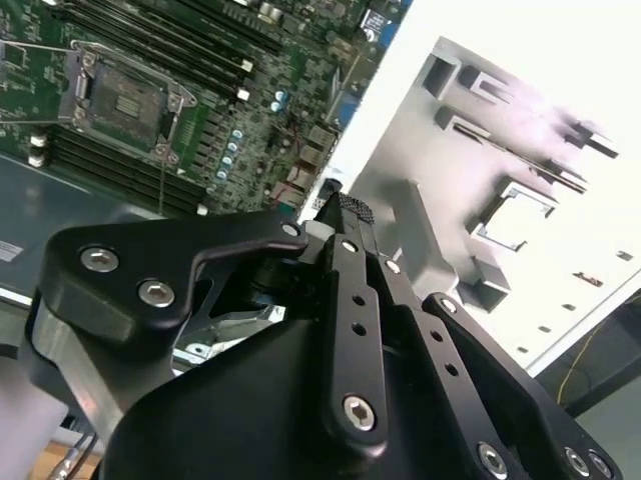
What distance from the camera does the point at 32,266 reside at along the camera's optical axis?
10.76 inches

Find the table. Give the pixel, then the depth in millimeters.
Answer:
(561,60), 314 millimeters

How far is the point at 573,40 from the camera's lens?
0.306m

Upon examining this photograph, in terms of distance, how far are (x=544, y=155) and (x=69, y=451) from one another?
0.617 metres

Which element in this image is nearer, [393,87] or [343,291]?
[343,291]

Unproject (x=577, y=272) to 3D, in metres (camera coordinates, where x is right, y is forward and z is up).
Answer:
(0.280, 0.426, -0.038)

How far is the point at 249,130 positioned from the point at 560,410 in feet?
0.989

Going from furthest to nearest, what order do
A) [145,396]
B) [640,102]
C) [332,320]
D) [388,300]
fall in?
1. [640,102]
2. [388,300]
3. [332,320]
4. [145,396]

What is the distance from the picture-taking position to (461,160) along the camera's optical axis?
1.174ft

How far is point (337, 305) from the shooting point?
0.292 feet

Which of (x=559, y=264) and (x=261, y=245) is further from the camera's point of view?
(x=559, y=264)

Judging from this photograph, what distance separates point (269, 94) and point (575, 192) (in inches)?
11.53

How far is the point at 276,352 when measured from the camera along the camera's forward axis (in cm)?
8.0

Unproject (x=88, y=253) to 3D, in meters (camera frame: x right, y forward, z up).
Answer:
(-0.043, 0.074, -0.003)

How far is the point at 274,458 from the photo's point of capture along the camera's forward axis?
0.060m

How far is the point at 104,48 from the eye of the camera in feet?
1.007

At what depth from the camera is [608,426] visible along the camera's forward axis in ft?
5.601

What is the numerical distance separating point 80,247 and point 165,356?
26mm
